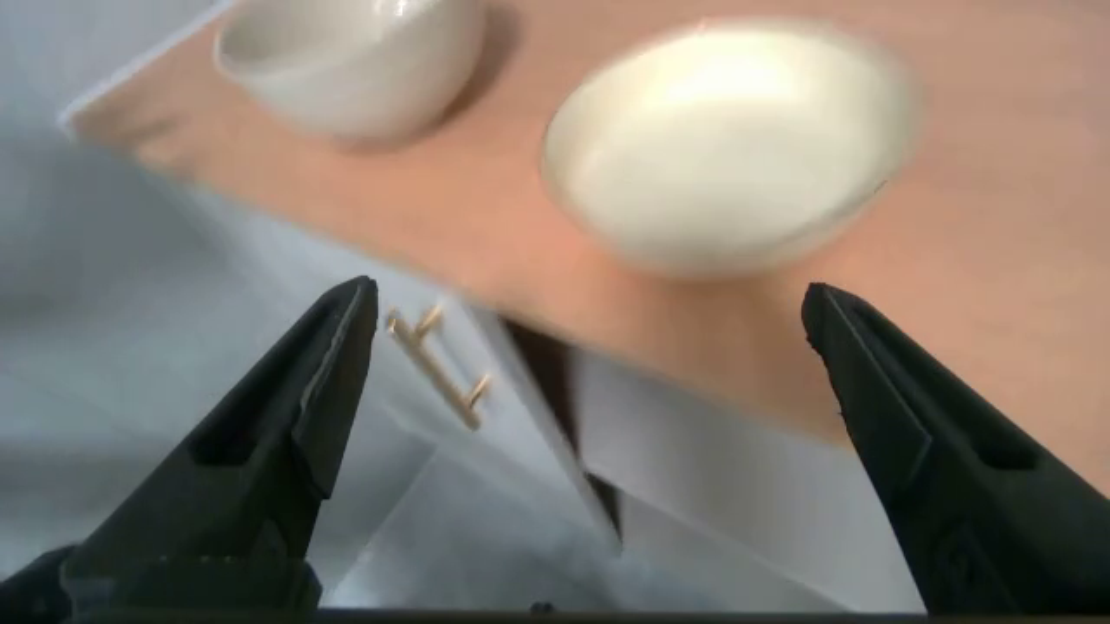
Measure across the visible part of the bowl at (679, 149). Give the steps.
Real span ~ 13.9 cm
Edges: (543, 149), (909, 149)
Span in pixels = 909 - 543 = 366 px
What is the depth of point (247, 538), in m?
0.071
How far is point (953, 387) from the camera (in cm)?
8.7
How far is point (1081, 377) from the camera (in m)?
0.151
